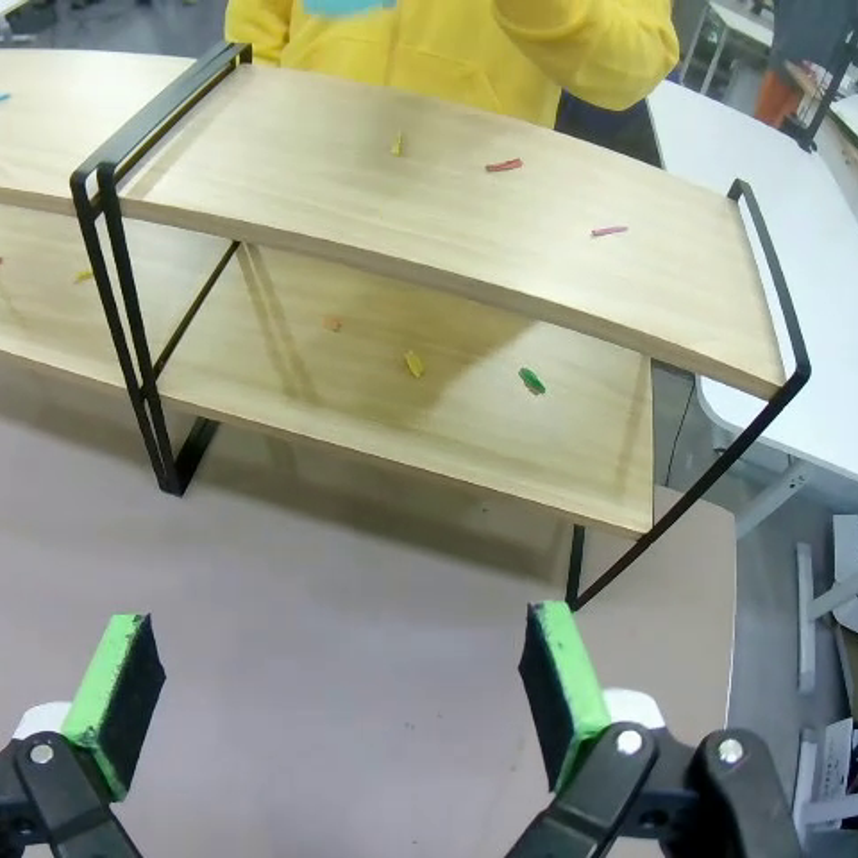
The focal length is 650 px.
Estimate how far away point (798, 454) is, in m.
0.725
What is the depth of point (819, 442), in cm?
72.8
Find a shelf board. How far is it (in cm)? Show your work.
Pixel: (260, 361)
Edge pixels: (196, 318), (652, 448)
Size in pixels = √((652 − 196)² + (448 − 318)²) = 474 px
Physical size ≈ 37.4 cm
Distance = focal length × physical size / size in pixels = 650 × 37.4 / 474 = 51.3 cm
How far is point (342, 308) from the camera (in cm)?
51.2
